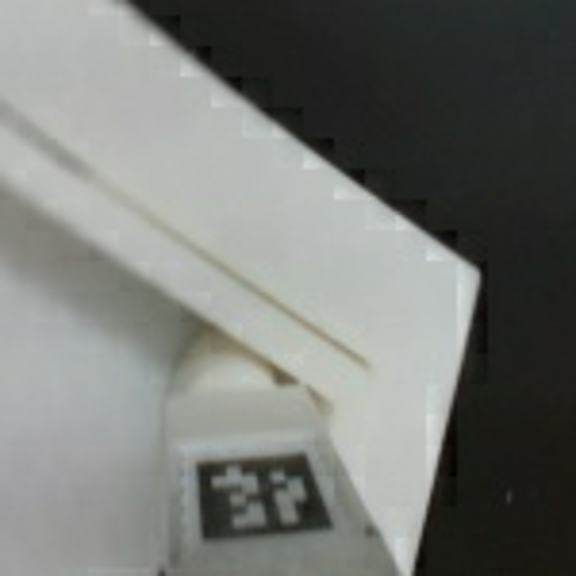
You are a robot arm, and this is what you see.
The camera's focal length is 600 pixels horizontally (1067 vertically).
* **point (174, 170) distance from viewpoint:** 12.8cm
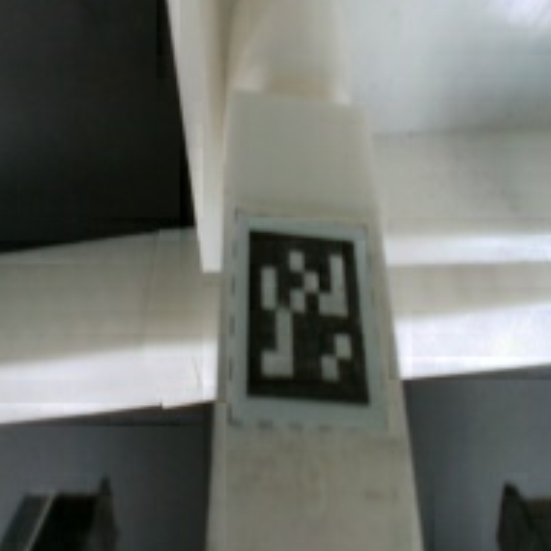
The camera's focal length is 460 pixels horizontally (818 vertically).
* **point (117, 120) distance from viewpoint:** 14.6cm
